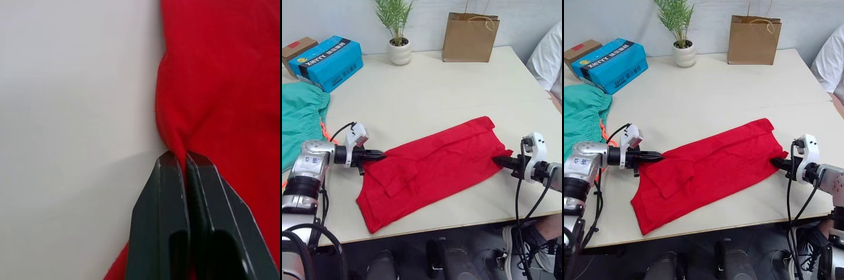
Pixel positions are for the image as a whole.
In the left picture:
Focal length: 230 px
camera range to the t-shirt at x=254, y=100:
0.115 m
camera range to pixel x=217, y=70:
0.117 m
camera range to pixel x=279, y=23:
0.149 m
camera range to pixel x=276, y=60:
0.135 m
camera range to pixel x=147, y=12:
0.137 m
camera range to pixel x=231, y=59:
0.126 m
